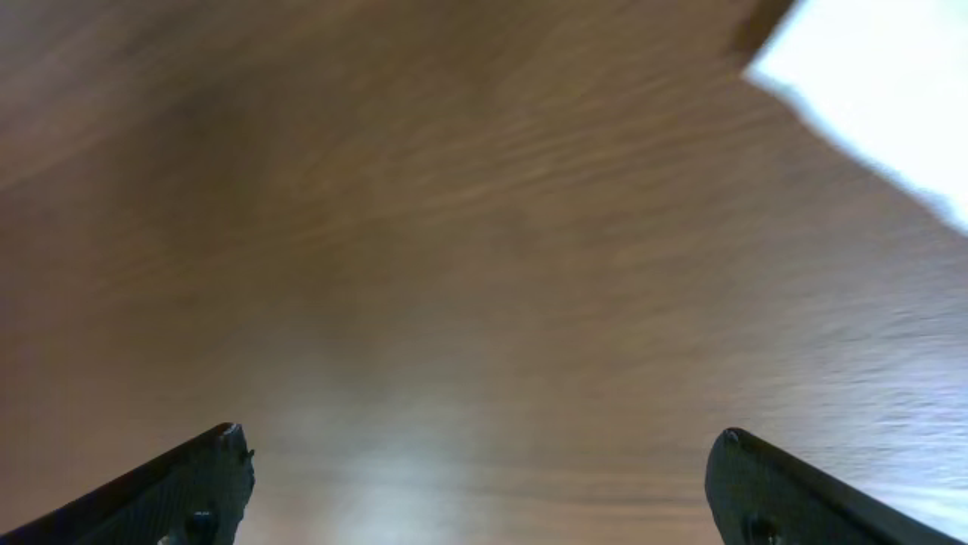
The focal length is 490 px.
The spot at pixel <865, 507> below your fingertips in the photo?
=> yes
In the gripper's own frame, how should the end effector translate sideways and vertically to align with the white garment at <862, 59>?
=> 12.3 centimetres to the right, then 6.8 centimetres up
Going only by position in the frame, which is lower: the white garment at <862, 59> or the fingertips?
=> the fingertips
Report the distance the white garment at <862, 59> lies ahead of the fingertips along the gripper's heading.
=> 10.0 centimetres
